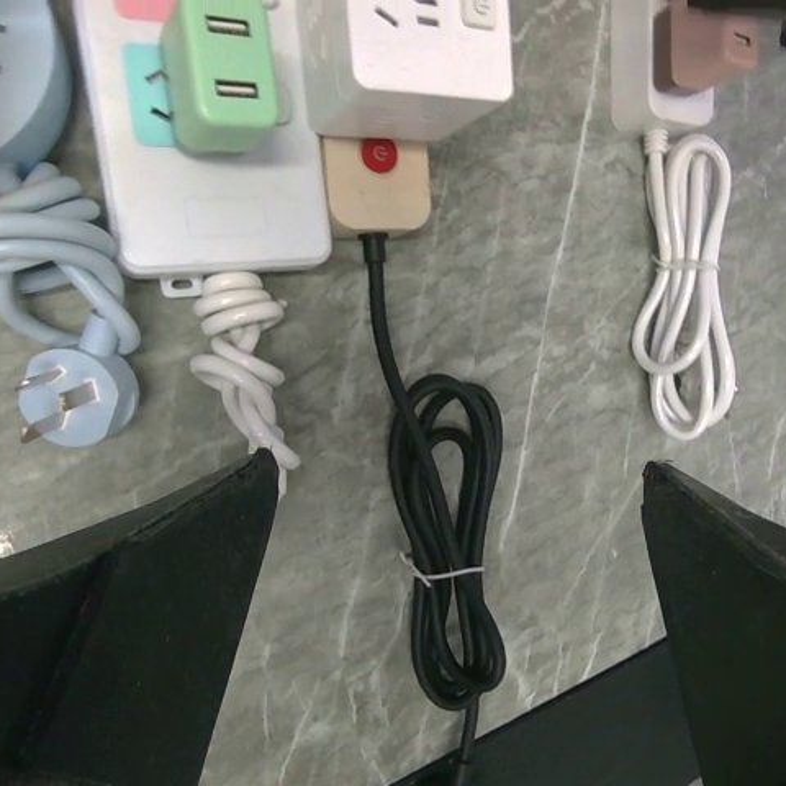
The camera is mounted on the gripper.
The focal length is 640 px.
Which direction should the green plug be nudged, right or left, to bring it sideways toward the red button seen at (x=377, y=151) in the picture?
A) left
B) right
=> B
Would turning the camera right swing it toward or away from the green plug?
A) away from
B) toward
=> A
